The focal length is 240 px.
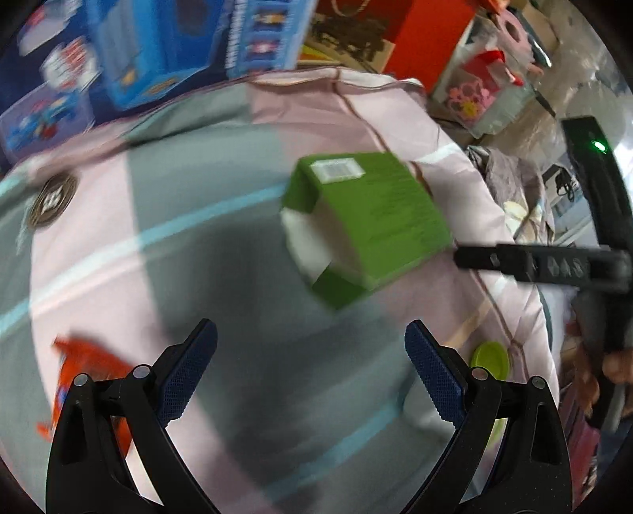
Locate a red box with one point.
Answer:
(427, 44)

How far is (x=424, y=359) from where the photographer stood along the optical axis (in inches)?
3.36

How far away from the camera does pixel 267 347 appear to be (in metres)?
0.15

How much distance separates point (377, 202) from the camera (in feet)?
0.49

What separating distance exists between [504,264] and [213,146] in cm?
26.1

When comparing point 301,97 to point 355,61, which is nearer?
point 301,97

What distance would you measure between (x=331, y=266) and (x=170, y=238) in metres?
0.12

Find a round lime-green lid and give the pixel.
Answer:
(489, 360)

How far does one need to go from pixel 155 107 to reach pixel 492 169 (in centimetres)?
60.9

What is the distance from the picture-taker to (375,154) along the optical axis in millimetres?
177

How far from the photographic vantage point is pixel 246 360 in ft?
0.47

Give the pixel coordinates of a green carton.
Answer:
(368, 225)

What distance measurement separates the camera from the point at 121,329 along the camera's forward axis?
0.412ft

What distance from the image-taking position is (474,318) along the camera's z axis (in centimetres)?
20.9

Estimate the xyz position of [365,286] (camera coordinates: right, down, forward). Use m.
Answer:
(0.030, 0.016, 0.128)

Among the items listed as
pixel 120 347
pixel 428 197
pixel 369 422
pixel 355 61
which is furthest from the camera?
pixel 355 61

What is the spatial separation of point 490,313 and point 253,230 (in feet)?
0.88

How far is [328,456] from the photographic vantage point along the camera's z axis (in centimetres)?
12.3

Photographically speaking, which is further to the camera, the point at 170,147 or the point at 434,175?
the point at 434,175

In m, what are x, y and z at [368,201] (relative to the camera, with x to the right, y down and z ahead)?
(0.037, -0.035, 0.149)

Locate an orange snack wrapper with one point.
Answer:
(87,368)
